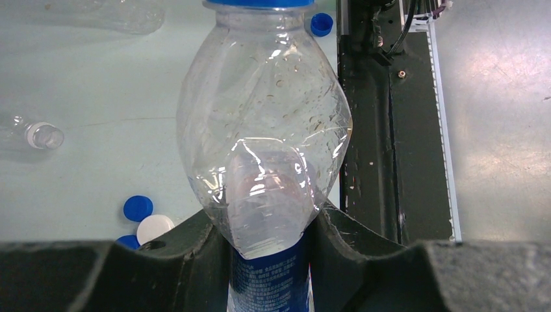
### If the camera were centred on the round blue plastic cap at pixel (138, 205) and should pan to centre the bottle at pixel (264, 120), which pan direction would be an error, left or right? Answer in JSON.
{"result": "left"}

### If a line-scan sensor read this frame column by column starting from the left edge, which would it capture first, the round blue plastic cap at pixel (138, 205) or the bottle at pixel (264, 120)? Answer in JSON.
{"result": "the round blue plastic cap"}

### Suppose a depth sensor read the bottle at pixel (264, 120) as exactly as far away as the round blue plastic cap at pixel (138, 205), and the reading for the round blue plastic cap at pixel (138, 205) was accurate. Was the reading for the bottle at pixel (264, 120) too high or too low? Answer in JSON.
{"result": "too high"}

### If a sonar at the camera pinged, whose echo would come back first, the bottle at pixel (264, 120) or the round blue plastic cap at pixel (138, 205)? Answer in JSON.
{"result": "the bottle"}

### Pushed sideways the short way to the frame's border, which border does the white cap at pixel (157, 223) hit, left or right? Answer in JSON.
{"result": "left"}

